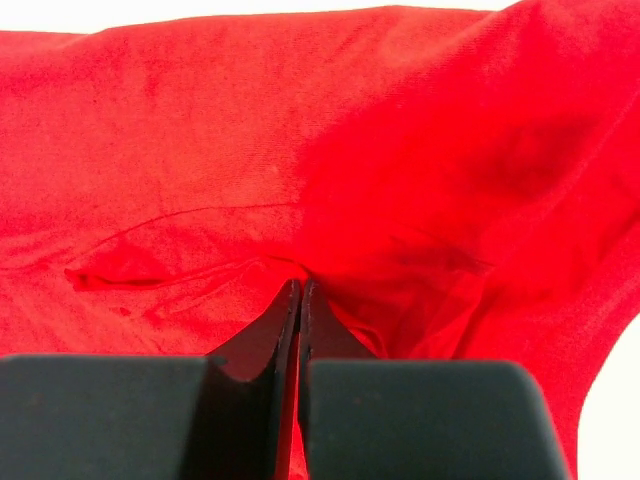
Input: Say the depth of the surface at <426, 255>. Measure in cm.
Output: 13
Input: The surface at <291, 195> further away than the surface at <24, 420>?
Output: Yep
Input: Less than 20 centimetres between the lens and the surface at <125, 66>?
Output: Yep
